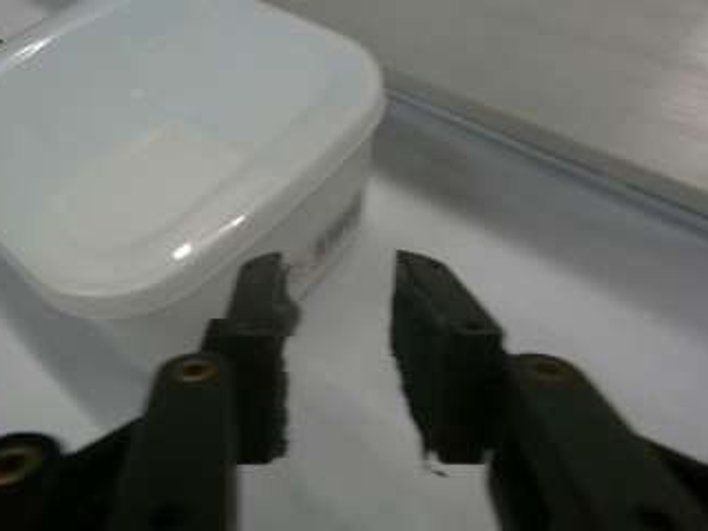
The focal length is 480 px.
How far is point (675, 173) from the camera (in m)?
0.168
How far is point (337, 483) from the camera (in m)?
0.140
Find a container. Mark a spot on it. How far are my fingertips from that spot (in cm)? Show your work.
Where the fingertips would meet: at (335, 293), depth: about 11.2 cm
Container: at (56, 149), depth: about 14.1 cm
Forward = object depth - fingertip depth = 14.1 - 11.2 = 2.9 cm
Right of the fingertips: about -8.0 cm
Down from the fingertips: about -4.1 cm
Straight-line distance = sqrt(forward^2 + right^2 + down^2) = sqrt(2.9^2 + (-8.0)^2 + (-4.1)^2) = 9.4 cm
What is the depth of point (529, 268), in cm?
17.2
